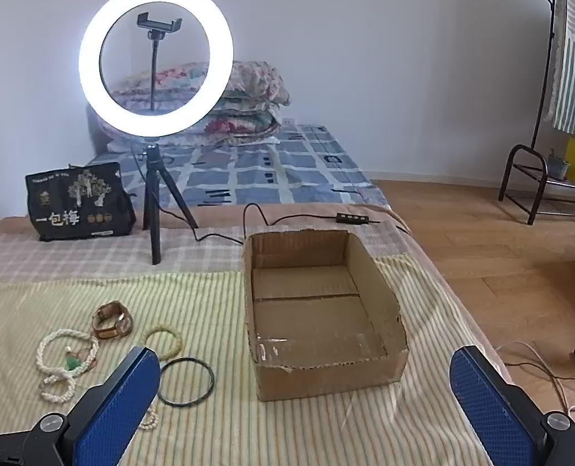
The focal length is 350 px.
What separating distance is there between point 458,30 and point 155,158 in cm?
181.2

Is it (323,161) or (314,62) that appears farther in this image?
(314,62)

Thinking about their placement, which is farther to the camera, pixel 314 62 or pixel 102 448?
pixel 314 62

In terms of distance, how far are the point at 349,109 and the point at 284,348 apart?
5.246 ft

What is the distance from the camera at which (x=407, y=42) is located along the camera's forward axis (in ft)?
5.120

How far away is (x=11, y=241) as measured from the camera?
0.598 metres

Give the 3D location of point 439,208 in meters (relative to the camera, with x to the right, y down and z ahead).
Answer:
(0.767, -0.128, 1.627)

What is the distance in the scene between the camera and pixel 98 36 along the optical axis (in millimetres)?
422

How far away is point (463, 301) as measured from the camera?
38.80 inches

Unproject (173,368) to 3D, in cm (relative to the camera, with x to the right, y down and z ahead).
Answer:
(-13.6, 15.8, 36.9)

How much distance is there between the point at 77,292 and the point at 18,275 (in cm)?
16.6

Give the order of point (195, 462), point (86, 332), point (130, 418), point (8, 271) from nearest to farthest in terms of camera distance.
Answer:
point (130, 418)
point (195, 462)
point (86, 332)
point (8, 271)

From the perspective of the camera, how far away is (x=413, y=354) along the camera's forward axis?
0.396 m

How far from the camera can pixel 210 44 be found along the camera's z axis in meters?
0.451

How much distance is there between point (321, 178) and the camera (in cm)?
101.6

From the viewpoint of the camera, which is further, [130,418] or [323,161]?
[323,161]

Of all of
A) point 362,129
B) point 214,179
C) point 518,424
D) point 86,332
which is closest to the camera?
point 518,424

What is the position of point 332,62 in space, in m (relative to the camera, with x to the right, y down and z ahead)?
(0.222, -0.881, 1.617)

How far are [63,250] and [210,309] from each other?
367 mm

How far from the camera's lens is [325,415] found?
1.059 feet

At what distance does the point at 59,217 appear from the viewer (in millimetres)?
599

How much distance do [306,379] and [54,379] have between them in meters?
0.308

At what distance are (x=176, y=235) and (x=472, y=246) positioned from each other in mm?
1180
